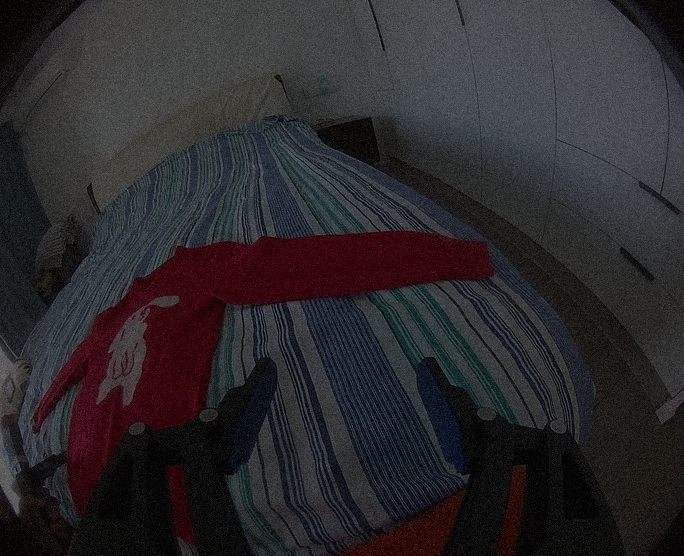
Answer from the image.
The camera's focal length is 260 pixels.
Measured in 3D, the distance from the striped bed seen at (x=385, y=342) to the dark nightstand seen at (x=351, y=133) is 1.631 metres.
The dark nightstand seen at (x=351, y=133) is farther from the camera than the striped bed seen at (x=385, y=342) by 1.251 metres.
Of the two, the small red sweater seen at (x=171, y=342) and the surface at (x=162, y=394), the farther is the small red sweater seen at (x=171, y=342).
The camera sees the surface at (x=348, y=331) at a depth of 0.241 metres.
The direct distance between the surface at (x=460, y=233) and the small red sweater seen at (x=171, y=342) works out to 0.396 metres.
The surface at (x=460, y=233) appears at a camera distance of 0.308 metres.
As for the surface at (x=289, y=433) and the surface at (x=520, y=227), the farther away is the surface at (x=520, y=227).
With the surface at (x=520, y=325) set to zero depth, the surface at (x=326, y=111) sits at 1.431 metres.
